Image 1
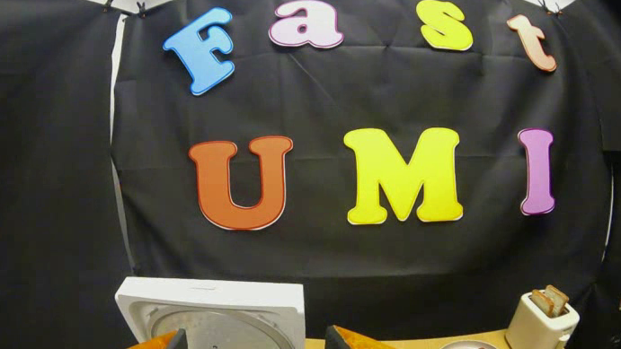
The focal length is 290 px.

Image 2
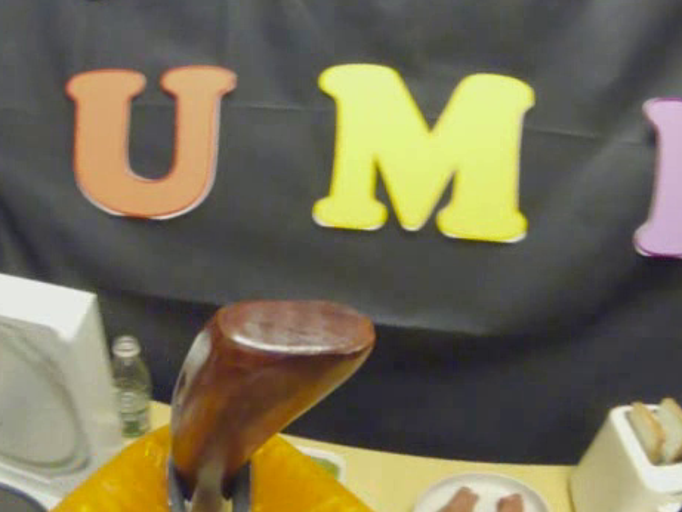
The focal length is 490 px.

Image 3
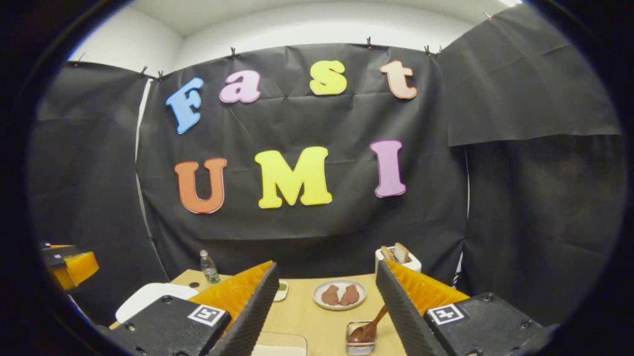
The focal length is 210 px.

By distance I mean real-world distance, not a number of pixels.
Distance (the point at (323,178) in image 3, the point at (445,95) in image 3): 40 in
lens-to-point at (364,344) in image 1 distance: 5 in
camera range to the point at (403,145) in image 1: 32 in
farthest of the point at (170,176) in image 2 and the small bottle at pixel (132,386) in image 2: the point at (170,176) in image 2
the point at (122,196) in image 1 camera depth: 33 in
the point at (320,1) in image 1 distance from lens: 32 in
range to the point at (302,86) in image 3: 41 in
